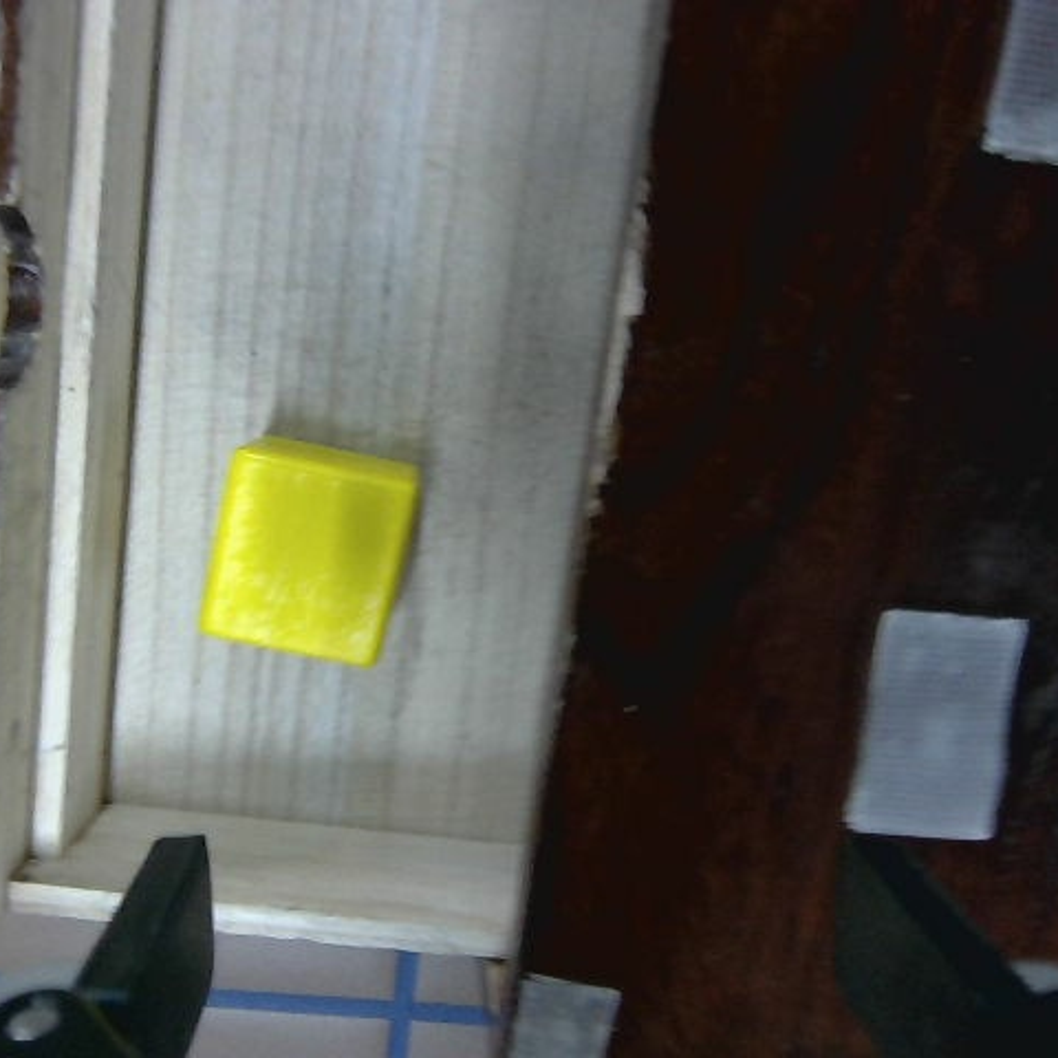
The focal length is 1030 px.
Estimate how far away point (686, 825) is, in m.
0.235
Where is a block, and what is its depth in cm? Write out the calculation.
Location: (316, 519)
Edge pixels: (289, 652), (331, 449)
Apparent size = sqrt((331 - 289)^2 + (652 - 449)^2) = 207 px
Actual size: about 5.4 cm
Distance from the camera = focal length * actual size / apparent size = 1030 * 5.4 / 207 = 26.9 cm
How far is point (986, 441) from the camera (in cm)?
22.4
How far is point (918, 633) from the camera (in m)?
0.237
